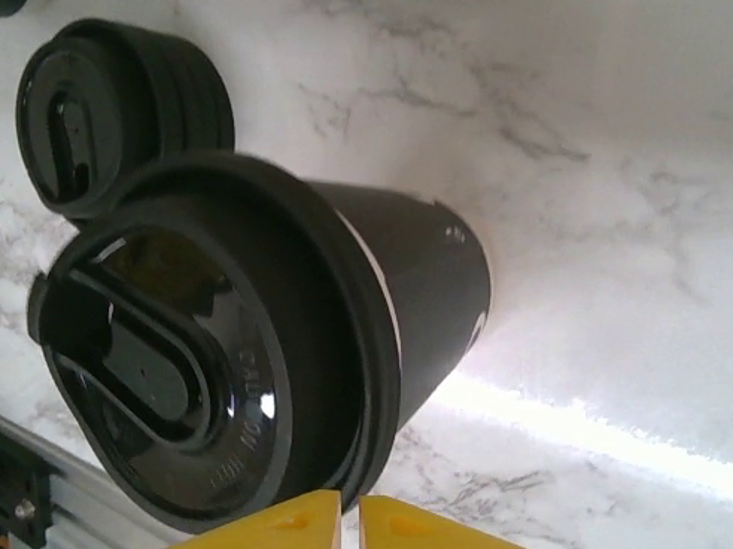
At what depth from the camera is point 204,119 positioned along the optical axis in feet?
0.780

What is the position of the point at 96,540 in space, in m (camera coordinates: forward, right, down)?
(0.369, -0.177, 0.174)

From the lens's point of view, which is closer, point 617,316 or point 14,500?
point 617,316

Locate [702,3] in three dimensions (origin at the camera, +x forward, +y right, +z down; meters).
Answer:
(0.164, 0.091, -0.074)

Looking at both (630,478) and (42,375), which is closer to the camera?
(630,478)

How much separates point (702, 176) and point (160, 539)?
1.075 ft

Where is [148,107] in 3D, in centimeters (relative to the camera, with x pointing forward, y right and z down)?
(22.1, -8.3, -6.3)

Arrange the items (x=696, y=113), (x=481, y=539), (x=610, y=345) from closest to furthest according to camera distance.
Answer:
1. (x=481, y=539)
2. (x=696, y=113)
3. (x=610, y=345)

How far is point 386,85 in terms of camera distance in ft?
0.704

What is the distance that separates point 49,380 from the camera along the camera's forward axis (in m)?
0.362

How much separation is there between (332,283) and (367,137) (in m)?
0.124

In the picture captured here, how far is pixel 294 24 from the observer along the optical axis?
230 mm

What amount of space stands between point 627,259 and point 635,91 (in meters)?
0.050

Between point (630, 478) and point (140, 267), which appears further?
point (630, 478)

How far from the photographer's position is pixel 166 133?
0.223 metres

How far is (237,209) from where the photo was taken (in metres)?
0.114

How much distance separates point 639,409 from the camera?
0.188 m

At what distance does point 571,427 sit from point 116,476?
0.144m

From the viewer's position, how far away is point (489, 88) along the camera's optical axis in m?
0.196

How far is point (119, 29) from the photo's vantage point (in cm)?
22.7

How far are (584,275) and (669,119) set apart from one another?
5.2 cm

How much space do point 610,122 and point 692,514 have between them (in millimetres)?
125

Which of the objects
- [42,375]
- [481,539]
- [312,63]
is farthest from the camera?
[42,375]
